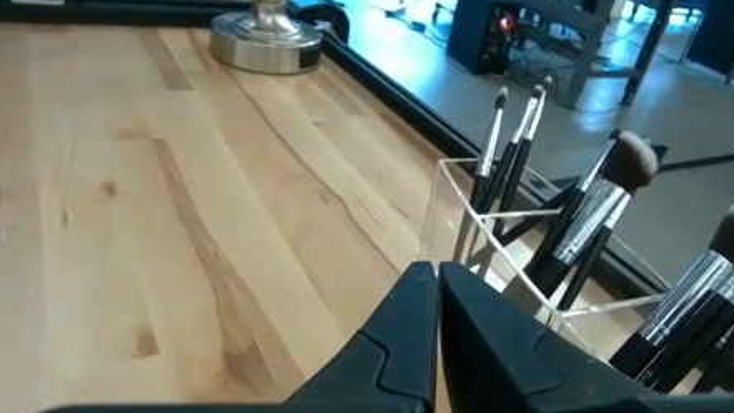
- the spot at pixel column 288, row 117 range from camera (centimetres): 51
- the spot at pixel column 348, row 367 compared to the spot at pixel column 566, row 64, nearer: spot at pixel column 348, row 367
- the spot at pixel column 716, row 139 camera distance (centimetres): 317
- closer: the spot at pixel column 555, row 159 or the spot at pixel column 648, row 39: spot at pixel column 555, row 159
- the spot at pixel column 586, row 15 distance from lens (centimetres): 315
